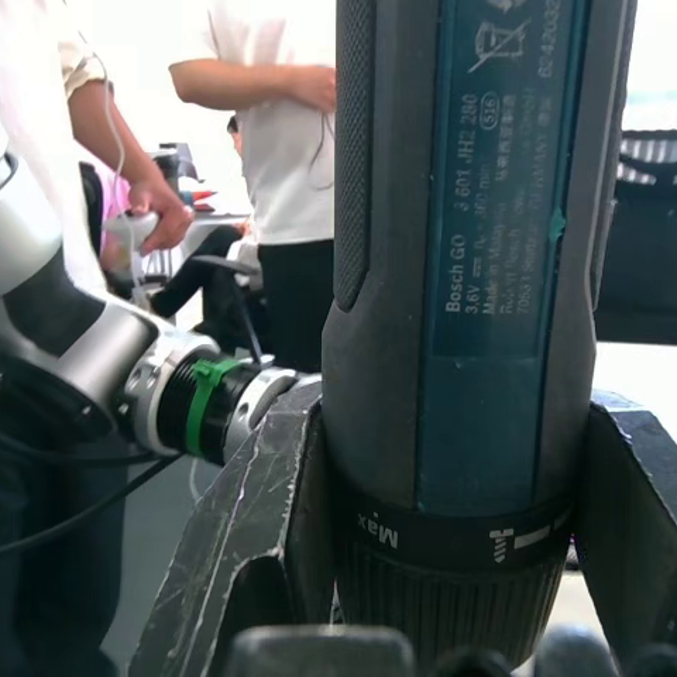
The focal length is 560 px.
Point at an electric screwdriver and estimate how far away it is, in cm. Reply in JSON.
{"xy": [478, 116], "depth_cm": 5.8}
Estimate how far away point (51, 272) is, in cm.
27.3
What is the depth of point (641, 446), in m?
0.069
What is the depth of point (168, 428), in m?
0.279
